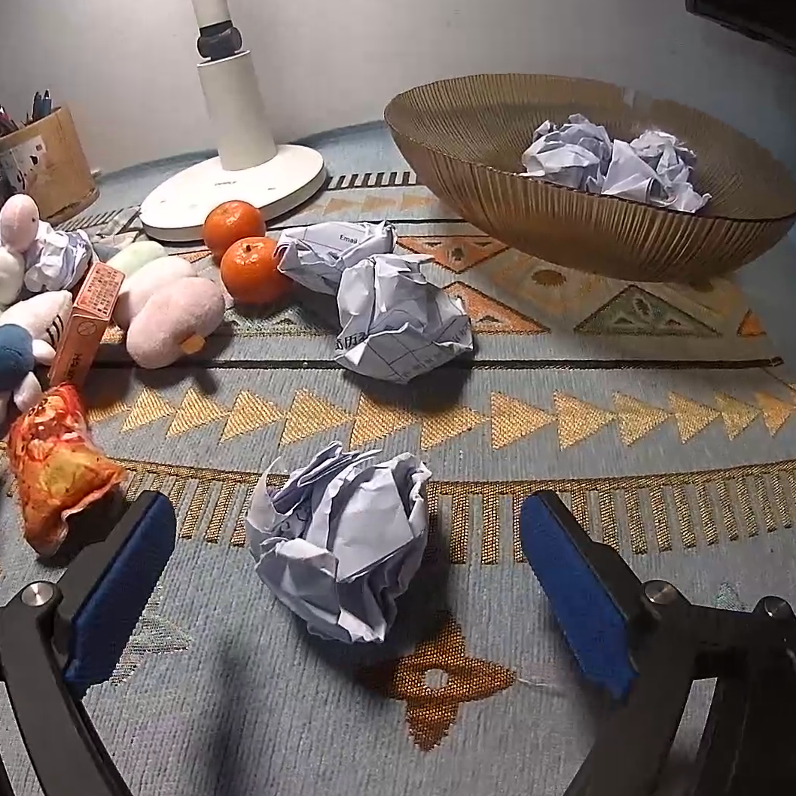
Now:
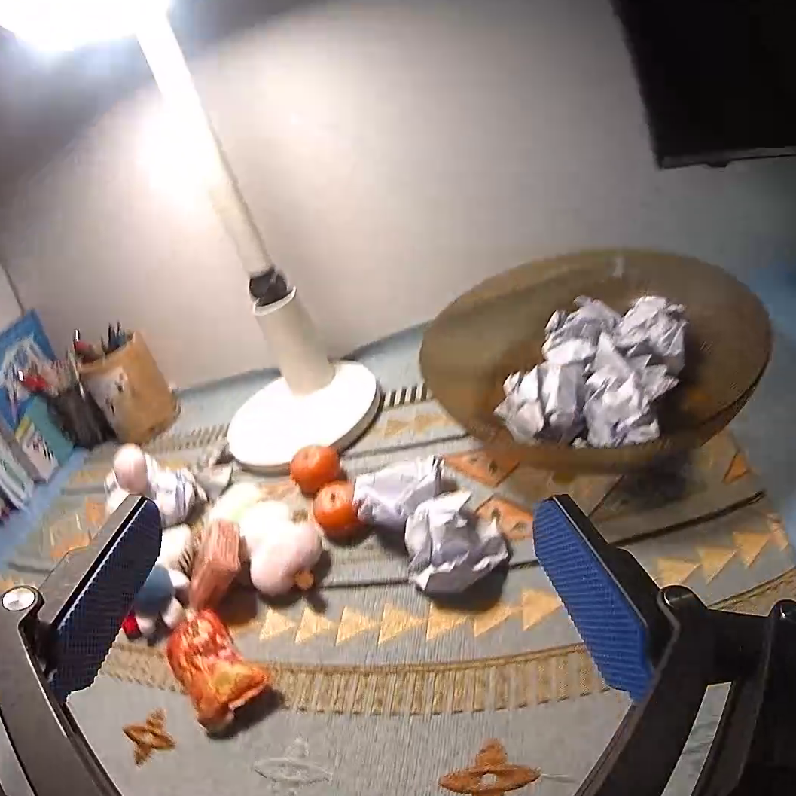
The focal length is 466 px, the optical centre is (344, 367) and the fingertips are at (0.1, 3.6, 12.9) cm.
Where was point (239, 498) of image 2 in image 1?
[134, 252]
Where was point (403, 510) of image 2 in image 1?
[339, 262]
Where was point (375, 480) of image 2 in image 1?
[307, 231]
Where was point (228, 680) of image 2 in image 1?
[64, 474]
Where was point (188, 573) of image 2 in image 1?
[55, 343]
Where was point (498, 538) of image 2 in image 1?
[463, 320]
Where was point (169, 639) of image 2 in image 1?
[14, 424]
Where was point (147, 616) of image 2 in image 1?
out of view
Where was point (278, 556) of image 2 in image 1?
[164, 312]
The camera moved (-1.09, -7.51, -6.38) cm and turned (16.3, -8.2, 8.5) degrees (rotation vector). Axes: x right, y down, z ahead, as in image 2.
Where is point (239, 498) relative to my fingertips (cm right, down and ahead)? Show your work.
In image 1: (134, 252)
Lens distortion: too large to triangulate
Depth ≈ 34.2 cm
Right of the camera ≈ -8.1 cm
Down from the camera ≈ 10.0 cm
From the fingertips = (right, down, depth) - fingertips = (-8.1, 10.0, 34.2) - (0.1, 3.6, 12.9) = (-8.2, 6.4, 21.3) cm
Is that point where the fingertips would close? no
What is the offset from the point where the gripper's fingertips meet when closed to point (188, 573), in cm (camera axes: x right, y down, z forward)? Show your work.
In image 1: (55, 343)
Lens distortion: too large to triangulate
Depth ≈ 31.1 cm
Right of the camera ≈ -11.7 cm
Down from the camera ≈ 15.4 cm
From the fingertips = (right, down, depth) - fingertips = (-11.7, 15.4, 31.1) - (0.1, 3.6, 12.9) = (-11.8, 11.8, 18.2) cm
Is that point where the fingertips would close? no
